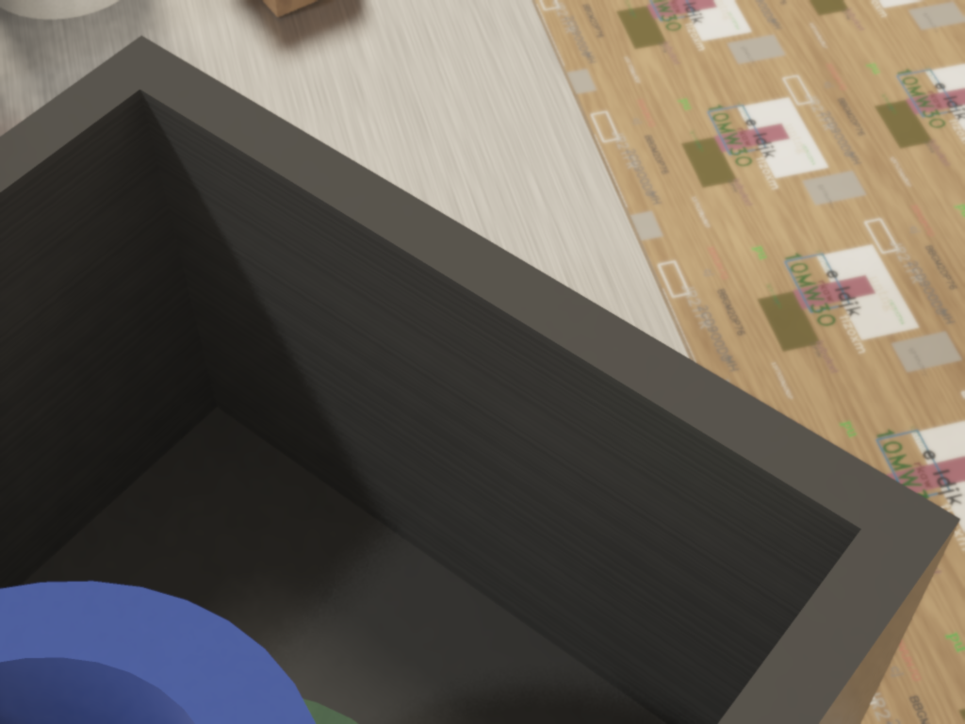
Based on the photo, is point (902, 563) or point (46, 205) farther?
point (46, 205)

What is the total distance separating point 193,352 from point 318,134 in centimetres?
11.9

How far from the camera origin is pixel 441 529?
1.210ft

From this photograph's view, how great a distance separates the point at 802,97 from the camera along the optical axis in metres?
1.766

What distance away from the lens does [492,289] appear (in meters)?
0.287

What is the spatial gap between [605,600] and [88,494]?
0.139 metres

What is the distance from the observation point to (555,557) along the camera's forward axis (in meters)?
0.338

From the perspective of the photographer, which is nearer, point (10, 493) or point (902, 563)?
point (902, 563)

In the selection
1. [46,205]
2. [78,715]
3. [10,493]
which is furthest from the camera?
[10,493]

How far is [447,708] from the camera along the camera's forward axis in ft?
1.181

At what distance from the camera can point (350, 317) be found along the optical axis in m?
0.326

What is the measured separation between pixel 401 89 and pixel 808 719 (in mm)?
310

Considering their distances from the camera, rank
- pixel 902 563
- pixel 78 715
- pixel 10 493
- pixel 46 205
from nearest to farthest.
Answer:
pixel 902 563 < pixel 78 715 < pixel 46 205 < pixel 10 493

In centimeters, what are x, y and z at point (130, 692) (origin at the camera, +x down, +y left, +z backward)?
(5.8, 6.1, -26.1)

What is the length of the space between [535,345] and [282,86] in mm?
242

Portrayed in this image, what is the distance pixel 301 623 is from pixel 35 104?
21.6 centimetres

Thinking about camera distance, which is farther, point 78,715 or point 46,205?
point 46,205

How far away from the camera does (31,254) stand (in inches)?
12.57

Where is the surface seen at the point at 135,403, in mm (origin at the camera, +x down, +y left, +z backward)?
(10, 88, -380)

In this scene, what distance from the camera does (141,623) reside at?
264mm

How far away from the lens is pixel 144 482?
399mm

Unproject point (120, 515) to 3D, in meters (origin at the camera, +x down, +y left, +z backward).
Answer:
(0.040, 0.095, -0.393)
